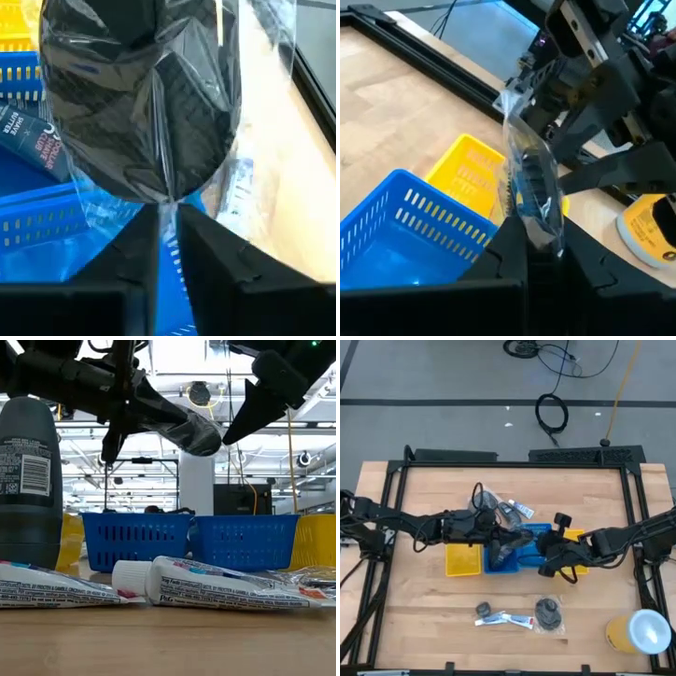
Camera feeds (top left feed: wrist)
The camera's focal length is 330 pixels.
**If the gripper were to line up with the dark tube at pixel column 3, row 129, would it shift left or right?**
left

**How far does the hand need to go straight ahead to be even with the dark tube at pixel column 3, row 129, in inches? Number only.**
4.4

